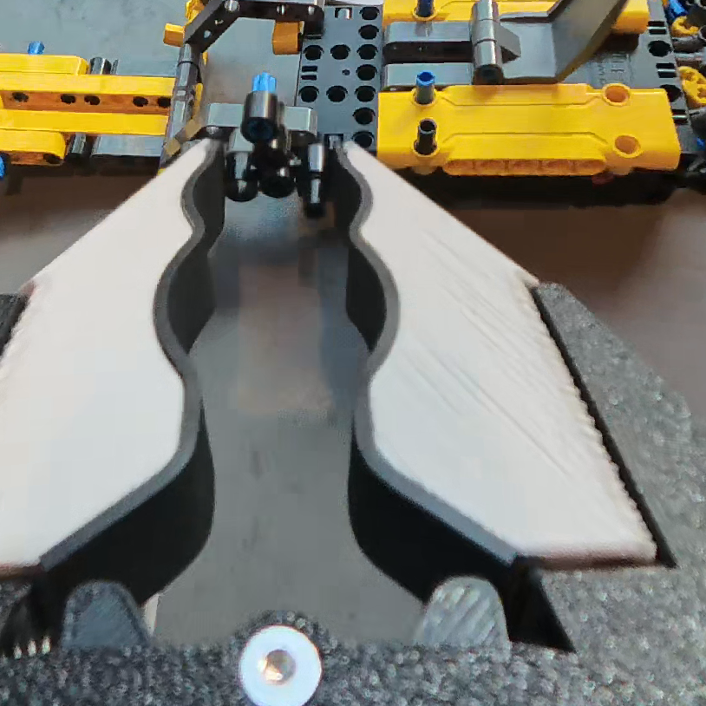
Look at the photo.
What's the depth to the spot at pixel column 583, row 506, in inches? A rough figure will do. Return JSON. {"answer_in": 3}
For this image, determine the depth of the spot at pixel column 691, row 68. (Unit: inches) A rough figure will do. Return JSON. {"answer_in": 8}
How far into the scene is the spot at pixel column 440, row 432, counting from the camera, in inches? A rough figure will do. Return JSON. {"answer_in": 3}
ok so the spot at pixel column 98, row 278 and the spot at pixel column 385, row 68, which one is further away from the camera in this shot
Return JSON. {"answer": "spot at pixel column 385, row 68"}
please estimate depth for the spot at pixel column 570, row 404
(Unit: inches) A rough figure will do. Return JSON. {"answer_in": 3}
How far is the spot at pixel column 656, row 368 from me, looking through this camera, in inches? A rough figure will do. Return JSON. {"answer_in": 7}
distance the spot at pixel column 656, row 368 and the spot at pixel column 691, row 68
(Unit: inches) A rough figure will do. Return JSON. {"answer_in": 4}
